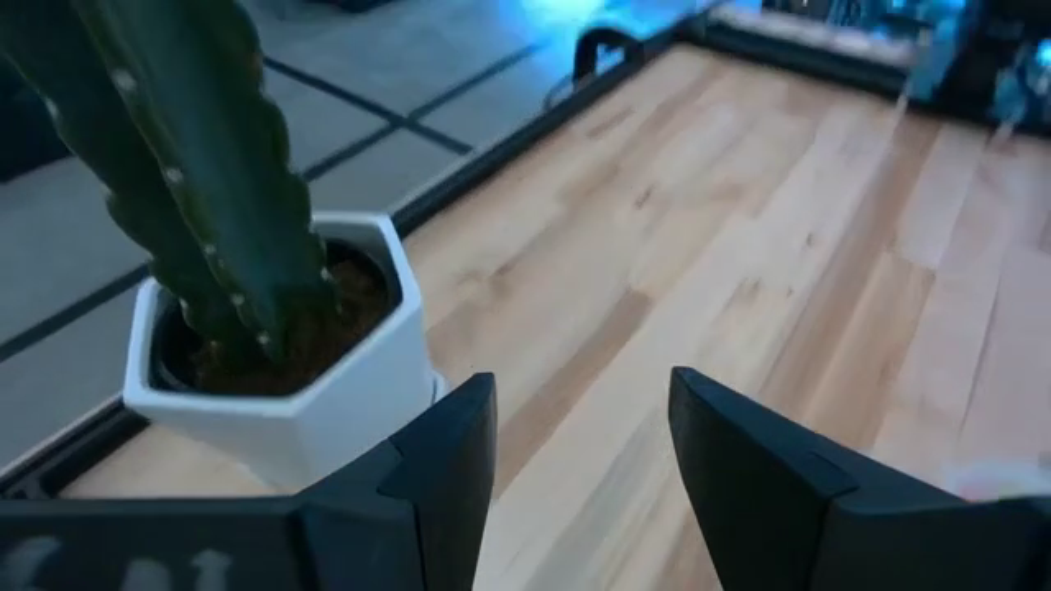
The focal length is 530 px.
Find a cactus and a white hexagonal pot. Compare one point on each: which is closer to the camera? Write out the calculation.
Cactus: pixel (176, 48), depth: about 15.7 cm
White hexagonal pot: pixel (298, 434), depth: about 22.6 cm
Depths: 15.7 < 22.6
Closer to the camera: cactus
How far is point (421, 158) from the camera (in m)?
2.143
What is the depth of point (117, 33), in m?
0.140
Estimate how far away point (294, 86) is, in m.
2.592
